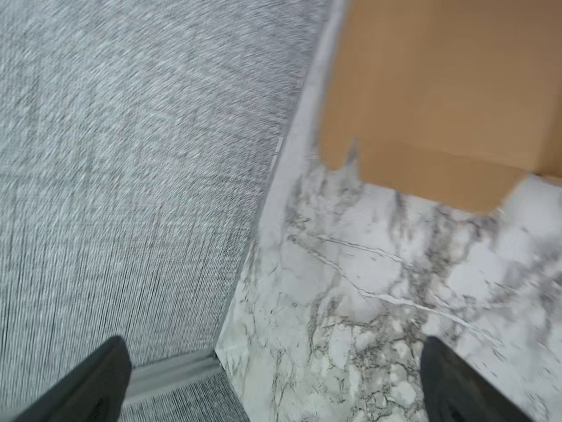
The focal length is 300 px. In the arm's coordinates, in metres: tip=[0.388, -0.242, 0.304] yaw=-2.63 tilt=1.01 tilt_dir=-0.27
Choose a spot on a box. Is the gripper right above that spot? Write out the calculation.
Box: at (478, 62)
Going straight down, the gripper lands at: (498, 274)
Gap right in the image ≈ 0.007 m (measured parallel to the ground, though from here the point appears left of the landing spot)
Gap up in the image ≈ 0.201 m
Image right, in the arm's axes = (cos(yaw), sin(yaw)) = (cos(-2.63), sin(-2.63)) = (-0.872, -0.490)
Image up, in the arm's axes = (-sin(yaw), cos(yaw)) = (0.490, -0.872)
Move = gap right × image right + gap up × image up = 0.007 × (-0.872, -0.490) + 0.201 × (0.490, -0.872) = (0.092, -0.179) m
Target = tip + move = (0.388, -0.242) + (0.092, -0.179) = (0.480, -0.421) m
Length of the move = √(0.092² + (-0.179)²) = 0.201 m
Lined up (within 0.02 m)? 0.201 ≥ 0.02, so no
